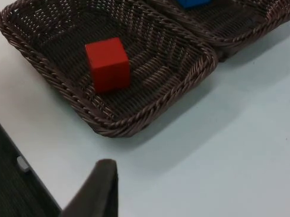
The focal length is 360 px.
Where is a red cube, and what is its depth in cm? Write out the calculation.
Location: (108, 64)
Edge pixels: (103, 40), (115, 89)
Span in pixels = √((115 - 103)² + (89 - 40)²) = 50 px
Actual span ≈ 6.8 cm
Depth = focal length · actual span / span in pixels = 360 · 6.8 / 50 = 49.0 cm
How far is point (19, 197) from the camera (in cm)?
117.9
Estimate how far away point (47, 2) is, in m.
0.570
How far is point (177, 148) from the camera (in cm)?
44.4
